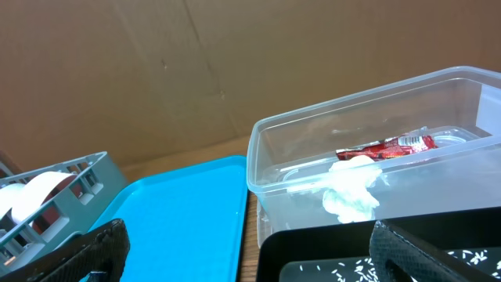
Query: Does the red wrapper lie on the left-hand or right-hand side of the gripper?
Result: right
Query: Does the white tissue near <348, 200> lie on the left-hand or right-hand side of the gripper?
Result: right
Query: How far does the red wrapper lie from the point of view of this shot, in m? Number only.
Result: 0.359
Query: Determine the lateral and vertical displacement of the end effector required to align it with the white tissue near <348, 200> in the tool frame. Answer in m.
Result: 0.106 right / 0.100 down
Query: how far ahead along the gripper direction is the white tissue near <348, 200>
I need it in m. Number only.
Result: 0.147
